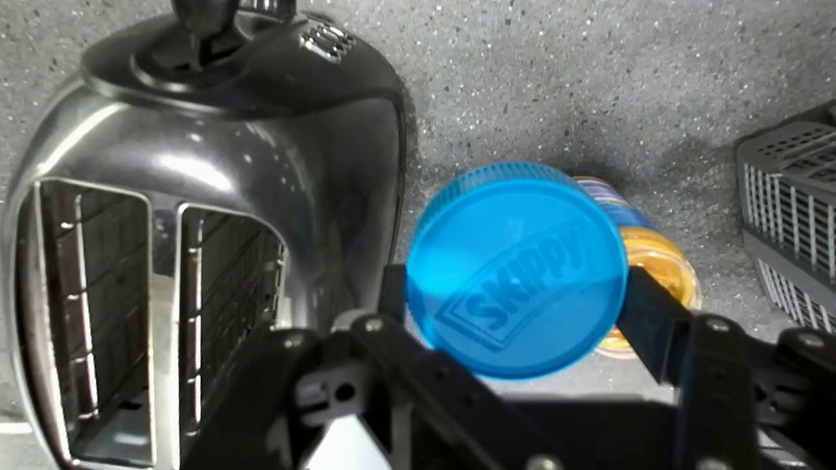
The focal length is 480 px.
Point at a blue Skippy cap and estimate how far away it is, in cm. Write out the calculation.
Pixel: (518, 262)
Endpoints: (435, 196), (590, 351)
Span in pixels = √((590 - 435)² + (351 - 196)²) = 219 px
Real span ≈ 7.3 cm
Distance from the camera = focal length · real span / span in pixels = 480 · 7.3 / 219 = 16.0 cm
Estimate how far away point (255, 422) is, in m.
0.087
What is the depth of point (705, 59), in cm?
31.5
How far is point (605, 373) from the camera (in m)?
0.422
